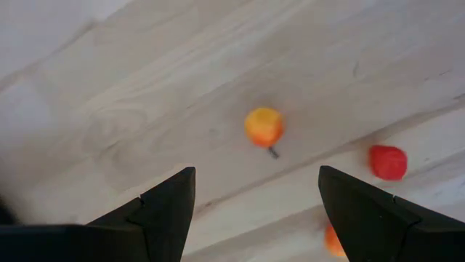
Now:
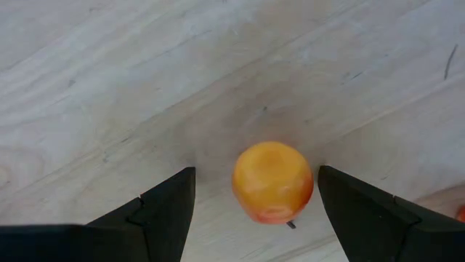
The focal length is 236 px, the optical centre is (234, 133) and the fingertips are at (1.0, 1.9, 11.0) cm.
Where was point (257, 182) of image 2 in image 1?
[256, 126]
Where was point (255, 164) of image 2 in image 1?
[255, 118]
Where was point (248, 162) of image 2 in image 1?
[252, 118]
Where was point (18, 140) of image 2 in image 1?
[135, 106]
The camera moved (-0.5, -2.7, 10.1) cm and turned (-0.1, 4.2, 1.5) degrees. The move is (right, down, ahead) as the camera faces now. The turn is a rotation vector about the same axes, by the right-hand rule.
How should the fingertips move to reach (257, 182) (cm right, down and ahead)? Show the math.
In image 1: (256, 126)
Lens distortion: small
With the camera's turn undone = (256, 126) rotated by (0.1, -4.2, -1.5) degrees = (238, 125)
Disparity in y = 125 - 182 = -57 px
Pixels from centre = 125 - 133 = -8 px
Depth = (focal length * move down - pixels from centre * move ahead) / disparity = (236 * (-2.7) - (-8) * 10.1) / (-57) = (-637.2 - (-80.8)) / (-57) = -556.4 / (-57) = 9.8 cm
Right of the camera = (x - centre x) * depth / focal length = (257 - 234) * 9.8 / 236 = 1.0 cm
Down from the camera = (y - centre y) * depth / focal length = (182 - 133) * 9.8 / 236 = 2.0 cm
From the fingertips = (right, down, depth) - fingertips = (1.0, 2.0, 9.8) - (1.0, 1.9, 11.0) = (0.0, 0.1, -1.2) cm
Between the fingers? yes
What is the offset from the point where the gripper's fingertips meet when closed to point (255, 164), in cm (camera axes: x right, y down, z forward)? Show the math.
In image 1: (255, 118)
Lens distortion: small
With the camera's turn undone = (255, 118) rotated by (0.1, -4.2, -1.5) degrees = (237, 117)
Disparity in y = 117 - 164 = -47 px
Pixels from centre = 117 - 133 = -16 px
Depth = (focal length * move down - pixels from centre * move ahead) / disparity = (236 * (-2.7) - (-16) * 10.1) / (-47) = (-637.2 - (-161.6)) / (-47) = -475.6 / (-47) = 10.1 cm
Right of the camera = (x - centre x) * depth / focal length = (255 - 234) * 10.1 / 236 = 0.9 cm
Down from the camera = (y - centre y) * depth / focal length = (164 - 133) * 10.1 / 236 = 1.3 cm
From the fingertips = (right, down, depth) - fingertips = (0.9, 1.3, 10.1) - (1.0, 1.9, 11.0) = (-0.1, -0.6, -0.9) cm
Between the fingers? yes
